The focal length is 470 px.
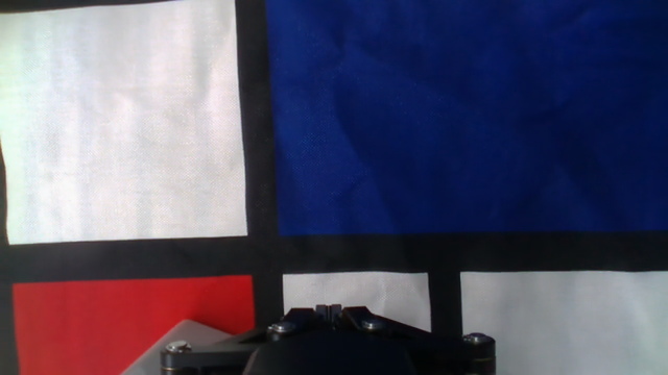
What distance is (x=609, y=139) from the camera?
297mm

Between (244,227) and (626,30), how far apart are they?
0.893 feet

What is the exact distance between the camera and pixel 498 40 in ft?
0.98

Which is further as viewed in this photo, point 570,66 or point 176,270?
point 176,270

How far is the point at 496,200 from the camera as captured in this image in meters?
0.30

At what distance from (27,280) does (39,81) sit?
5.35 inches

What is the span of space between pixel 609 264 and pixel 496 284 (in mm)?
71

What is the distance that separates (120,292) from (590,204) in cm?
31.3

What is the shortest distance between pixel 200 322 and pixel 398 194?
15.7 cm

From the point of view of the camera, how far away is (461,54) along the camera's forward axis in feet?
0.99

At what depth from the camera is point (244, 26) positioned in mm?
307

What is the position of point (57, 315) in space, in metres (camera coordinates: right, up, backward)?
(-0.191, -0.090, -0.324)

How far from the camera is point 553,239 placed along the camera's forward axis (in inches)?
11.88

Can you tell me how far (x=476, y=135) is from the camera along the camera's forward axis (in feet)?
0.99

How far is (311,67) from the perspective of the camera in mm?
306

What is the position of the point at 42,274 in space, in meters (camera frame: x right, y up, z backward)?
(-0.201, -0.062, -0.323)

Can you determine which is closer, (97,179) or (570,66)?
(570,66)

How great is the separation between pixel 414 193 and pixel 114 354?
0.758ft

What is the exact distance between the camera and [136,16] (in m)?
0.31

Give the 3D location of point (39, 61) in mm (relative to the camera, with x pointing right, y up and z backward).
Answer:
(-200, 81, -317)
